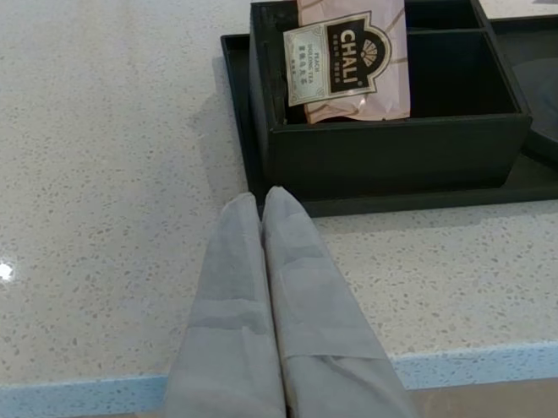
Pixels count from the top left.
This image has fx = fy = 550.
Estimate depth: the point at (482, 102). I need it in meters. 0.403
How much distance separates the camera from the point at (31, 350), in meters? 0.292
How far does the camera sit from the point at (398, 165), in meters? 0.372
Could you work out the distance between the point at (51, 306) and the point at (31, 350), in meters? 0.031
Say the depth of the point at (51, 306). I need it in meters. 0.315
